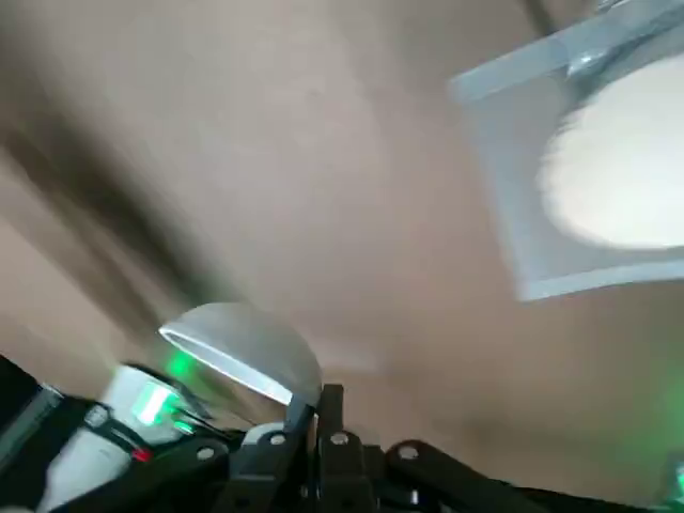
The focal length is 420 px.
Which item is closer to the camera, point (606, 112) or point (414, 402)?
point (606, 112)

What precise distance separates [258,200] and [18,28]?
0.247 metres

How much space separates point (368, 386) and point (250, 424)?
1.332 ft

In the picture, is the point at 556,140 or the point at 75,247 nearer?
the point at 556,140

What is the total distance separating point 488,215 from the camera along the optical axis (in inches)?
13.82

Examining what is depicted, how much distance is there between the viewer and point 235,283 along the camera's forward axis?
1.750 ft

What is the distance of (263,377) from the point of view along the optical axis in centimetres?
14.1

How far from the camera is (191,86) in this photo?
1.140 feet

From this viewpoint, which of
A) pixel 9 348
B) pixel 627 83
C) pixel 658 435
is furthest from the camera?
pixel 9 348

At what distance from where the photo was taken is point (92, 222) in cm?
52.8

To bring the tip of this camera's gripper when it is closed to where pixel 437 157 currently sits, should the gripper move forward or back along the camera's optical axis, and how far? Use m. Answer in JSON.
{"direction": "forward", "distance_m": 0.172}

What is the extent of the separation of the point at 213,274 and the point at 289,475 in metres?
0.459

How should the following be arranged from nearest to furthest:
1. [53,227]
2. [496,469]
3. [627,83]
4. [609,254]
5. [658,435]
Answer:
[627,83]
[609,254]
[658,435]
[53,227]
[496,469]

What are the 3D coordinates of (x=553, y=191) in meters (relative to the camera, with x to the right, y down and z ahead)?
(0.092, -0.029, 0.180)

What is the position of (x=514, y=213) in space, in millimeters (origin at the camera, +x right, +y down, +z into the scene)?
(81, -21, 196)

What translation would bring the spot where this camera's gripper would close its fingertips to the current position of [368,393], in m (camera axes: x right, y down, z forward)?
(0.047, 0.154, 0.482)

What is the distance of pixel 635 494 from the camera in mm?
614

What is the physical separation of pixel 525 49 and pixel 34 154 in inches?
20.65

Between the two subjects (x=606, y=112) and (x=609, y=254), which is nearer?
(x=606, y=112)

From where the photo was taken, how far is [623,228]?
0.173 meters

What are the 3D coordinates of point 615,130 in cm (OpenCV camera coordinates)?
(10.3, -4.8, 15.6)

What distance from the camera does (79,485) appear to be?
2.387ft

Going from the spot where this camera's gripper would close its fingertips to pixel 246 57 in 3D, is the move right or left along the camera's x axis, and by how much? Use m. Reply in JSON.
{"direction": "left", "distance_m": 0.066}

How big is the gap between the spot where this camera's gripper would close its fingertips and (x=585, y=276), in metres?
0.142

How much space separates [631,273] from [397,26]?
0.203 meters

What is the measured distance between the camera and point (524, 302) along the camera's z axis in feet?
1.346

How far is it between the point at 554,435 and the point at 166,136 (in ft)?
2.002
